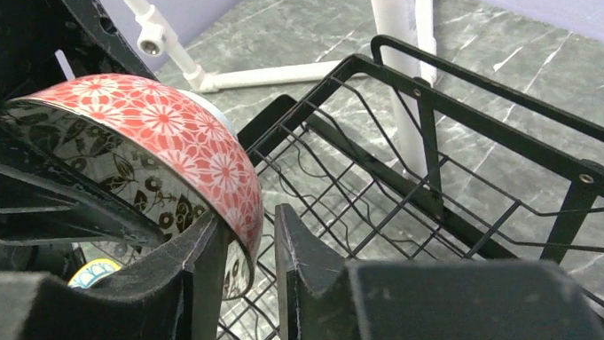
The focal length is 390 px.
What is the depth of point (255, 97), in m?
0.637
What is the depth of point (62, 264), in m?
0.568
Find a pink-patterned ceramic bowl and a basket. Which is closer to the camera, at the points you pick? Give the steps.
Pink-patterned ceramic bowl: at (117, 123), depth ≈ 11.7 cm
Basket: at (579, 195), depth ≈ 19.0 cm
Comparison: 11.7 < 19.0
Answer: pink-patterned ceramic bowl
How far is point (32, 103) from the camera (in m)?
0.138
